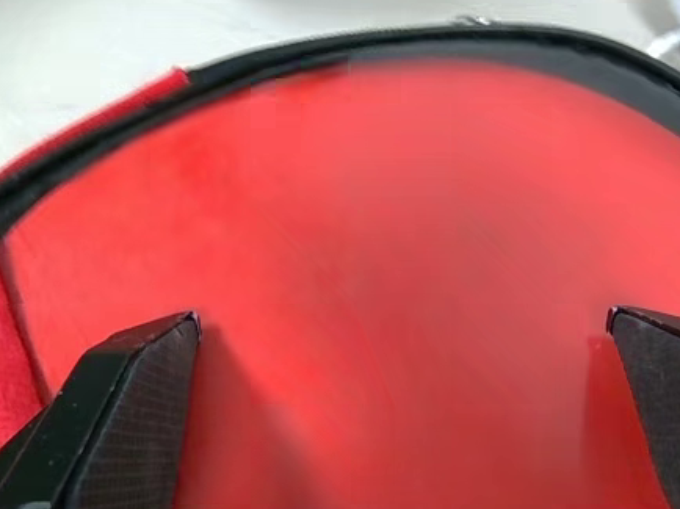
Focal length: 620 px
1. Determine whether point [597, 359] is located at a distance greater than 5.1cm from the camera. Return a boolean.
true
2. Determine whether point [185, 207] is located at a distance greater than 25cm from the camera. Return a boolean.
false
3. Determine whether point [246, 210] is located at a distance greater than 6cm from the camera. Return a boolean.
true
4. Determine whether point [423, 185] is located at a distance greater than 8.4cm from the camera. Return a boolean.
true
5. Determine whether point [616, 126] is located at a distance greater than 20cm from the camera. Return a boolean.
false
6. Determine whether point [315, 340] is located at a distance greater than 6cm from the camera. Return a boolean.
true
